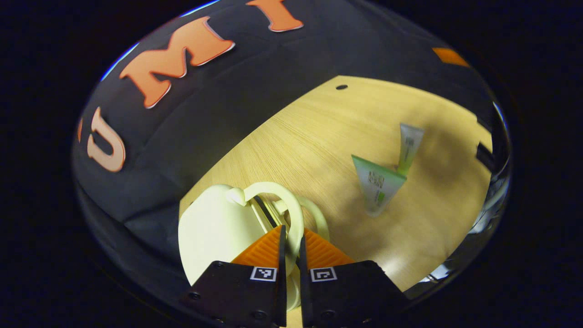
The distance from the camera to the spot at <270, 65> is 44.5 cm.
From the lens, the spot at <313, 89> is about 59.0 cm away.
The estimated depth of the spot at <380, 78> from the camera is 48.2 cm.
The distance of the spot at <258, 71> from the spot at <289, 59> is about 14.9 cm.
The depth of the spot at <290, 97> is 58.0 cm.
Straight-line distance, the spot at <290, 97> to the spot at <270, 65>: 19.3 cm.
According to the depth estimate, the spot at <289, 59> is 44.7 cm from the camera.
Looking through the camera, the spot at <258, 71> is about 44.1 cm away.
